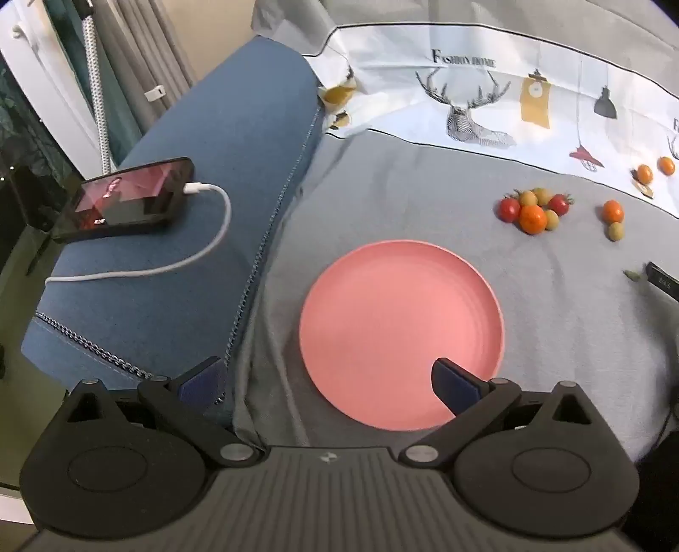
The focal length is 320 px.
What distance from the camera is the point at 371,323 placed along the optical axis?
1.030 feet

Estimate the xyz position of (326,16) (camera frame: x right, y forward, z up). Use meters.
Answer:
(-0.008, 0.404, 0.466)

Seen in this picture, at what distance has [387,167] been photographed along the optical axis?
1.408 feet

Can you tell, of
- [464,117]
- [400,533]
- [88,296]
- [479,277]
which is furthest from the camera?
[464,117]

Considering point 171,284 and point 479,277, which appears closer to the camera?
point 171,284

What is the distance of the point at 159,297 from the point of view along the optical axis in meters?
0.214

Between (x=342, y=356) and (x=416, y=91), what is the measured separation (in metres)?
0.515

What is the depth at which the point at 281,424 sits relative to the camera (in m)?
0.266

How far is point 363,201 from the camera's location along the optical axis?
39.8 cm

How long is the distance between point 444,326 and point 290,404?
0.167 metres

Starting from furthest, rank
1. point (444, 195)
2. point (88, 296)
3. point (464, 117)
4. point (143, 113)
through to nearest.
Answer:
point (143, 113) > point (464, 117) > point (444, 195) > point (88, 296)

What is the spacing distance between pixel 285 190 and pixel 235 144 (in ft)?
0.331

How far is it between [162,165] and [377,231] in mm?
251

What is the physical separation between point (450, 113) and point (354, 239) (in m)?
0.329

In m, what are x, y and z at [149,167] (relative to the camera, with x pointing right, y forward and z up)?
(-0.169, 0.244, 0.109)

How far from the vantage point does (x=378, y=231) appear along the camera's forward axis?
0.375 metres

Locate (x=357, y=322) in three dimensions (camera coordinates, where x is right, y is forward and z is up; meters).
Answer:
(0.026, 0.315, -0.039)

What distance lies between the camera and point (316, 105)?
47.6 cm

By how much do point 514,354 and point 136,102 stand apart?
2.891 feet

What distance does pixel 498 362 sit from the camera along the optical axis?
256 millimetres

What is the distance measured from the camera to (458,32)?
1.311 ft

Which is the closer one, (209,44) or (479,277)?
(479,277)
